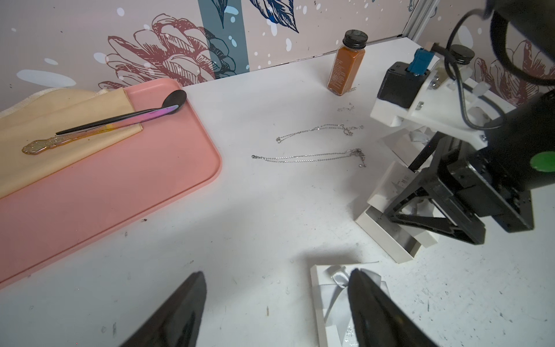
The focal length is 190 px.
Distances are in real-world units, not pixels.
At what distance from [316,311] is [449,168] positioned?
0.576ft

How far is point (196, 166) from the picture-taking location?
307 millimetres

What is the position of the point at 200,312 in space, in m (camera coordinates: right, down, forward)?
(-0.035, 0.062, 0.091)

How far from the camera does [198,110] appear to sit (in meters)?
0.379

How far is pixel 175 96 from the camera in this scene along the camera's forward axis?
36.7 cm

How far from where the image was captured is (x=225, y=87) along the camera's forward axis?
42.1cm

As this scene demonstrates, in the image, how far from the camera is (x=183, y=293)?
78 millimetres

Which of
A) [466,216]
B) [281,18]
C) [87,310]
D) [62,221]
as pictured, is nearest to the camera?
[466,216]

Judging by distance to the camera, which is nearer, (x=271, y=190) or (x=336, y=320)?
(x=336, y=320)

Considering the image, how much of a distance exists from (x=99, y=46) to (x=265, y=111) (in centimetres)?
30.3

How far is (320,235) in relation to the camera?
0.264m

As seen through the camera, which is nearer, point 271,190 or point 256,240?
point 256,240

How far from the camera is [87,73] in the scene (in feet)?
1.151

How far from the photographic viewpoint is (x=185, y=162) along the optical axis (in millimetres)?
309

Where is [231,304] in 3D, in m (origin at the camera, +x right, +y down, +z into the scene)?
(-0.049, 0.141, 0.218)

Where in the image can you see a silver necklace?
[305,157]

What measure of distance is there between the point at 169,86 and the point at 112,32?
0.358ft

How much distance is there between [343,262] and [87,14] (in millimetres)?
512
